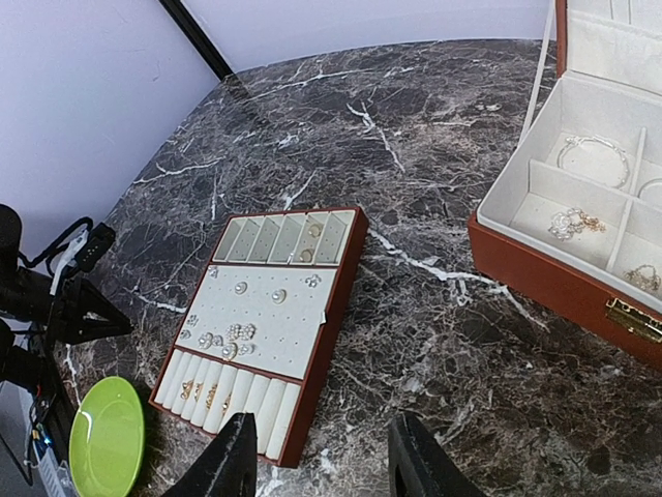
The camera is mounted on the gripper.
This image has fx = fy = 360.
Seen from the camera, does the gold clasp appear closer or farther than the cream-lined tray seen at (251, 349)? closer
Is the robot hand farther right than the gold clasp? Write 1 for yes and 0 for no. 0
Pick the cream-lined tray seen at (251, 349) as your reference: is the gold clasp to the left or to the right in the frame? right
